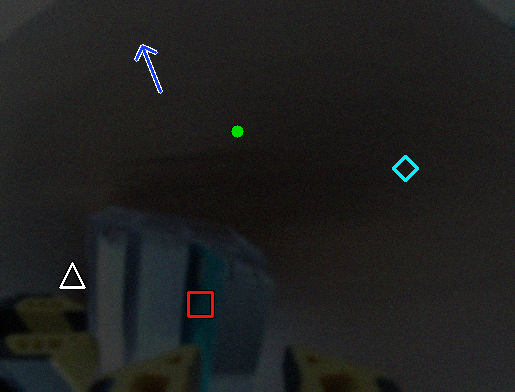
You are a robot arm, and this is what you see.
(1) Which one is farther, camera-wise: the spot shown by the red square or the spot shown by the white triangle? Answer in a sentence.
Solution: Of the spot shown by the red square and the spot shown by the white triangle, the one sitting further away is the spot shown by the white triangle.
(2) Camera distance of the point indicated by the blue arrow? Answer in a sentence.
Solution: From the viewpoint of this photo, the point indicated by the blue arrow is 176 millimeters away.
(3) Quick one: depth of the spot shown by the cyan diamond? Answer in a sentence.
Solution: In this image, the depth of the spot shown by the cyan diamond is roughly 166 millimeters.
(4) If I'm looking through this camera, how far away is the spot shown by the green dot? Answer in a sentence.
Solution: From the viewpoint of this photo, the spot shown by the green dot is 172 millimeters away.
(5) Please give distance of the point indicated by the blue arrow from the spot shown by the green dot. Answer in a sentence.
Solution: Measured in 3D, the distance from the point indicated by the blue arrow to the spot shown by the green dot is 117 millimeters.
